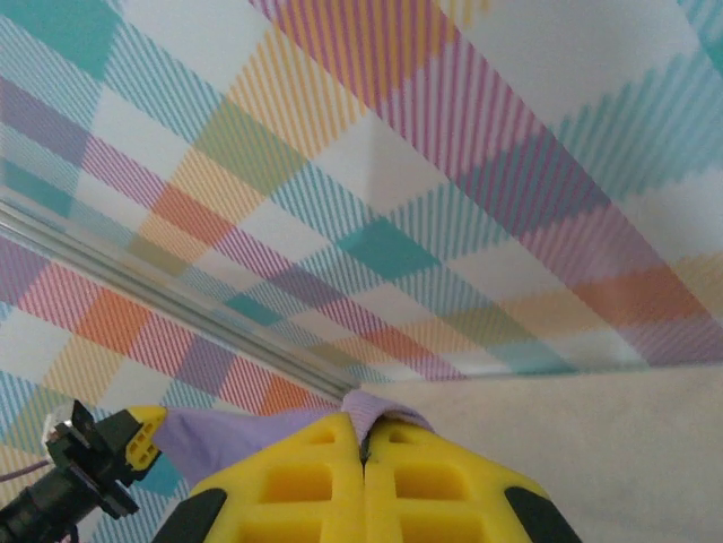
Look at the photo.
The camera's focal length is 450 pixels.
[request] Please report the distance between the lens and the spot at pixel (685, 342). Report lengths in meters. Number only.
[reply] 0.449
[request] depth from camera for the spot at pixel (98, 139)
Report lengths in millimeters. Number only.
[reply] 461
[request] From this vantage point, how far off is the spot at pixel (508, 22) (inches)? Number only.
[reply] 9.7
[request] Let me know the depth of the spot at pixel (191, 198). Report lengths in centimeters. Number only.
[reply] 50.5
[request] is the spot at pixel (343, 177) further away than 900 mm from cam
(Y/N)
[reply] N
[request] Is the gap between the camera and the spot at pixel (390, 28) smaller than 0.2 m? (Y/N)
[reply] N
